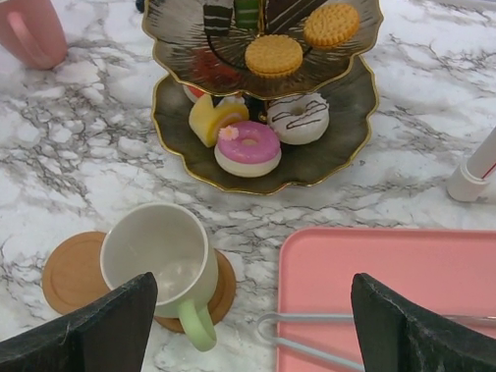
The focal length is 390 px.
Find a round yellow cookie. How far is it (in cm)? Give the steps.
Location: (275, 54)
Endpoints: (245, 56), (302, 56)
Size in pixels = 302 − 245 = 57 px
Physical size ≈ 4.8 cm
Depth = focal length × physical size / size in pixels = 390 × 4.8 / 57 = 32.8 cm
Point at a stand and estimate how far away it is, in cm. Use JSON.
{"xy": [475, 181], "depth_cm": 36.5}
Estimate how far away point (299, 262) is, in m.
0.39
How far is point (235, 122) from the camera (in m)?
0.41
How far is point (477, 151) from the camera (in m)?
0.35
